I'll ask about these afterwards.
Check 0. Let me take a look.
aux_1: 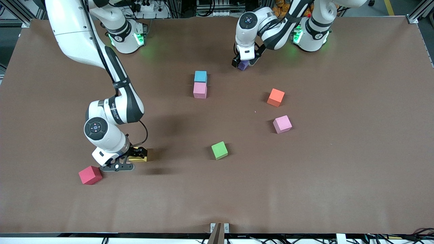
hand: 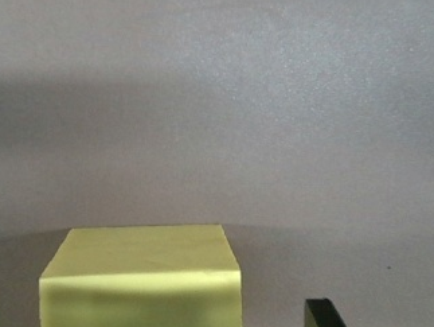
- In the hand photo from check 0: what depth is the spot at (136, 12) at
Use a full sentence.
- The depth of the spot at (136, 12) is 20.6 cm.
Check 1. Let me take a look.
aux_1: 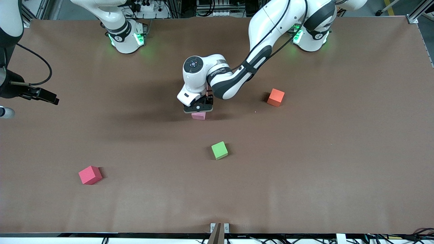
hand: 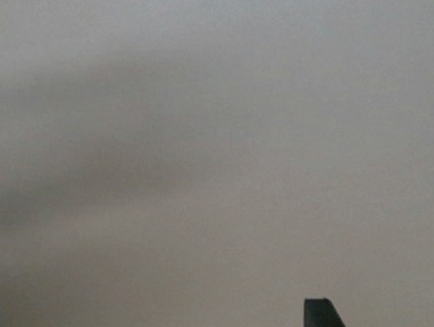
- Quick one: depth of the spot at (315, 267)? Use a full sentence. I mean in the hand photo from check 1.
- From where the picture was taken, the spot at (315, 267) is about 60.5 cm away.
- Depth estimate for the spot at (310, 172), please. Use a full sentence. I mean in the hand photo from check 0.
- The picture puts the spot at (310, 172) at a depth of 22.4 cm.
